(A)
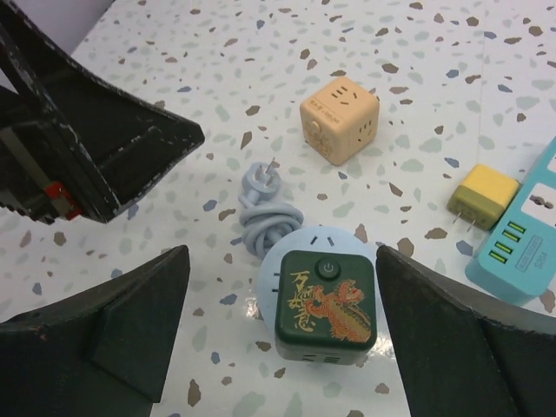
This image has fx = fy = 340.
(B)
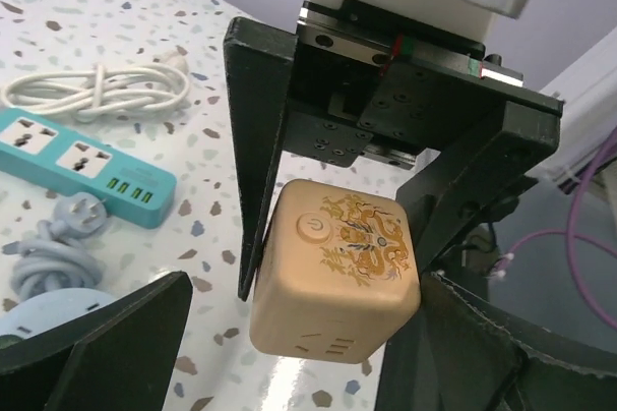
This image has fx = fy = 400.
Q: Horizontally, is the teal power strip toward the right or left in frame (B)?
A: left
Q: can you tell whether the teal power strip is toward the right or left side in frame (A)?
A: right
